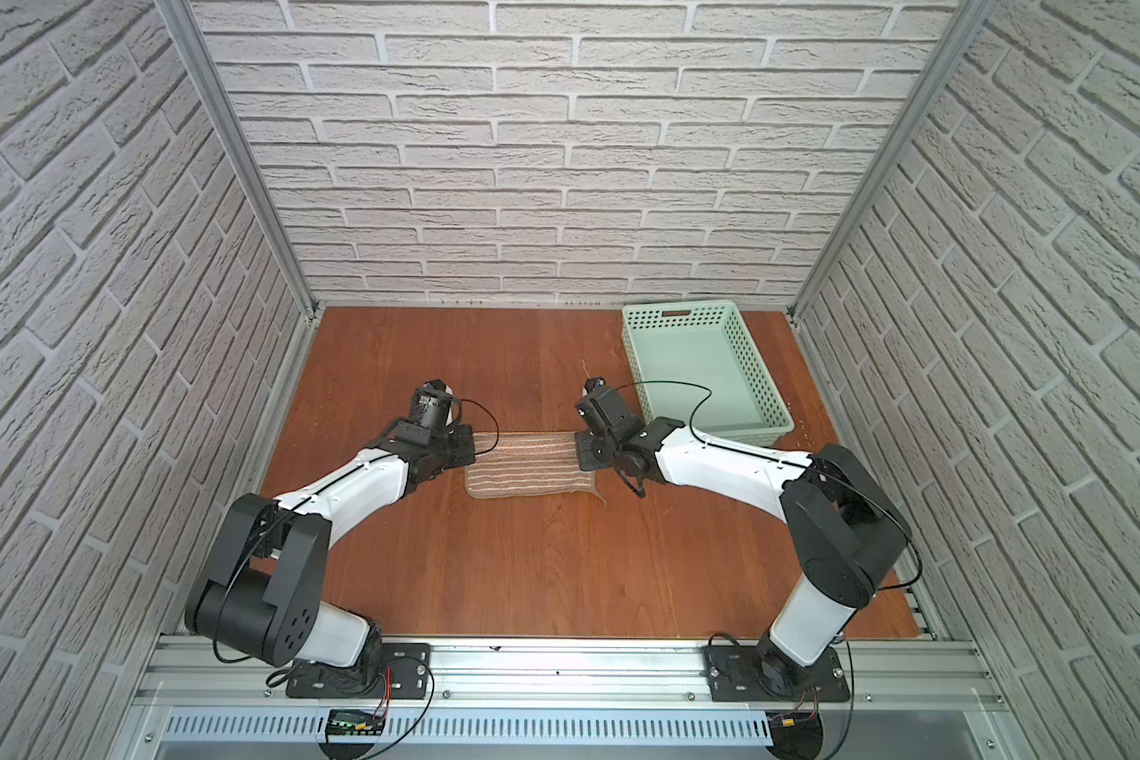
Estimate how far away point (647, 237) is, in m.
1.122
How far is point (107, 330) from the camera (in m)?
0.664
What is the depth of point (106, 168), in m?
0.659
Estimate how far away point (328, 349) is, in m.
1.159
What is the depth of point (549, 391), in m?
1.087
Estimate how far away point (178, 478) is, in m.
0.813
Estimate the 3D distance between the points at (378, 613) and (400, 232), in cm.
73.8
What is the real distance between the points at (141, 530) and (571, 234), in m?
0.911
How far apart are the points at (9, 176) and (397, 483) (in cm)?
51.8
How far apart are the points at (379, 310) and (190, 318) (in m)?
0.455
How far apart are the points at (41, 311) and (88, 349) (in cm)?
7.8
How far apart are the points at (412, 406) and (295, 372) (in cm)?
54.4
